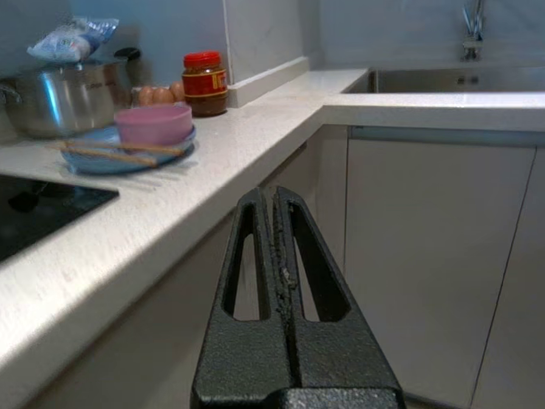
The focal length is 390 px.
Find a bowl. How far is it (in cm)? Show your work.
Location: (153, 125)
Edges: (117, 128), (192, 124)
Apparent span = sqrt((192 - 117)**2 + (128 - 124)**2) = 75 px
True span ~ 10.9 cm
Distance from the camera = focal length * true span / apparent span = 390 * 10.9 / 75 = 56.7 cm
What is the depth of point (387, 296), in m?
0.917
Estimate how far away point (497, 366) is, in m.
0.881
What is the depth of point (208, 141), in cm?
62.1
